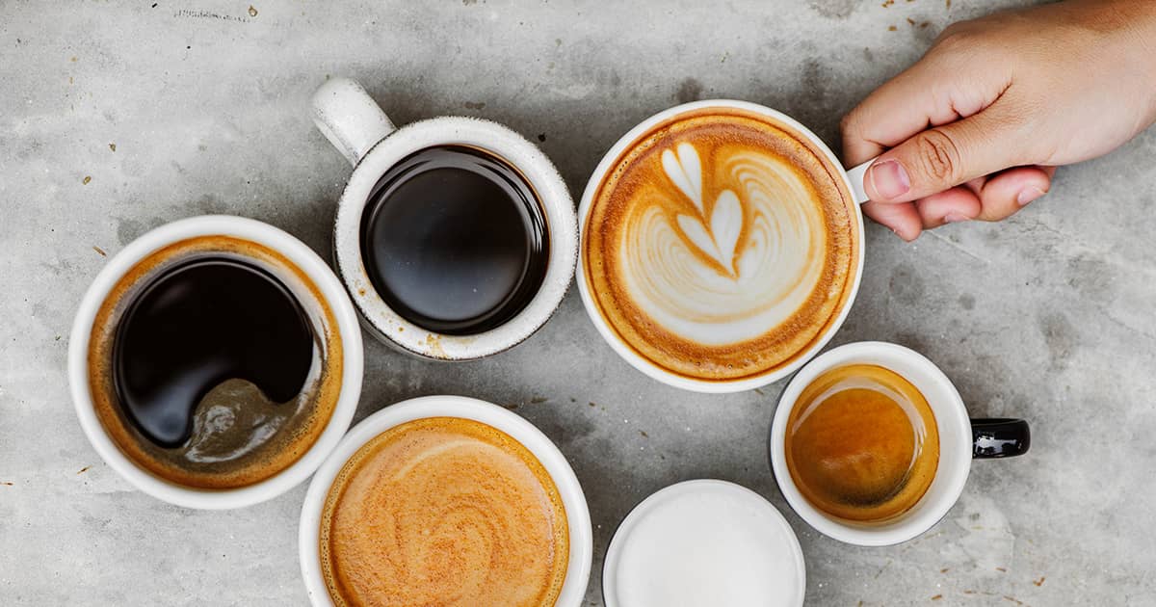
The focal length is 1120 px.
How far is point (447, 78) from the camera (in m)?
0.416
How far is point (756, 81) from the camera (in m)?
0.423
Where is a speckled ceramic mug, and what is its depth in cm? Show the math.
Pixel: (392, 149)
Endpoints: (323, 85), (538, 328)
Apparent size = sqrt((538 - 323)^2 + (328 - 85)^2) = 324 px
True size ≈ 10.5 cm
Distance = focal length * true size / apparent size = 1120 * 10.5 / 324 = 36.3 cm
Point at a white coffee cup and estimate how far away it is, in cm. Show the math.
Pixel: (306, 268)
Endpoints: (91, 441), (336, 279)
Apparent size = sqrt((336 - 91)^2 + (441 - 279)^2) = 294 px
True size ≈ 9.1 cm
Distance = focal length * true size / apparent size = 1120 * 9.1 / 294 = 34.7 cm
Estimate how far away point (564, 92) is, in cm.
41.9
